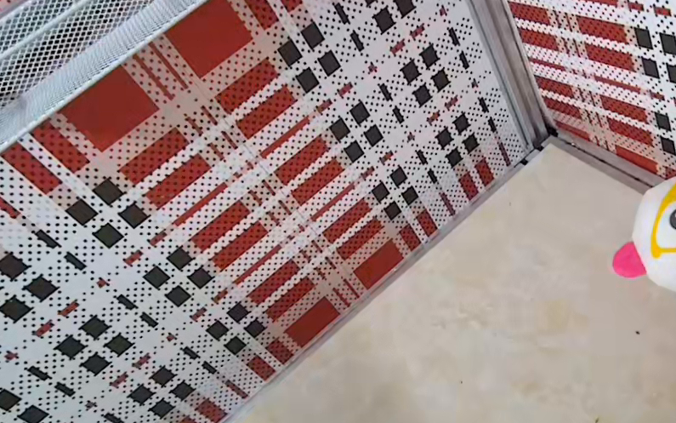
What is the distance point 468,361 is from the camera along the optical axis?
0.588 metres

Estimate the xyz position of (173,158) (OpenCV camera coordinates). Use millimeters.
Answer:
(-165, -51, 658)

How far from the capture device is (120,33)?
0.540 metres

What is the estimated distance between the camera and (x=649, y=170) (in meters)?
0.645

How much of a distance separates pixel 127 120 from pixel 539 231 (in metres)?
0.456

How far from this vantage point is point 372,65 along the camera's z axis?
691 mm

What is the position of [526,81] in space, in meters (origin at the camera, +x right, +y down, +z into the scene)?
(0.257, -0.164, 0.739)

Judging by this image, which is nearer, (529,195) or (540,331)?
(540,331)

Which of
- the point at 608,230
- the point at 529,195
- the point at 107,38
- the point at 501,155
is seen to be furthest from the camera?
the point at 501,155

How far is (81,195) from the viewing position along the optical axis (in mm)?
642

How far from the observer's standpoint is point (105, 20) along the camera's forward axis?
55.5 centimetres

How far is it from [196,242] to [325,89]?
221 mm

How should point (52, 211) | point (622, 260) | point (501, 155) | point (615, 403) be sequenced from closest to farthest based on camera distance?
1. point (615, 403)
2. point (622, 260)
3. point (52, 211)
4. point (501, 155)

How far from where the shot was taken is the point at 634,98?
1.904 feet

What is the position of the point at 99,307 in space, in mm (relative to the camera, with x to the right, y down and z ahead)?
(-251, 100, 695)

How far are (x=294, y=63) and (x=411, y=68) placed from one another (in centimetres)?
14.5

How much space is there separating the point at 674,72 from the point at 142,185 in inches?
21.73

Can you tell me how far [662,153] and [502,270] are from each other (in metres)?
0.223

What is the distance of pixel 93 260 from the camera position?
67.3cm

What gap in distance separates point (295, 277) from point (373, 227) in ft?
0.392

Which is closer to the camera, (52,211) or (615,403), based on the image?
(615,403)

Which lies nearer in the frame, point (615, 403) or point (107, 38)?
point (615, 403)

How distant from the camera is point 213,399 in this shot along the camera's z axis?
0.800 meters
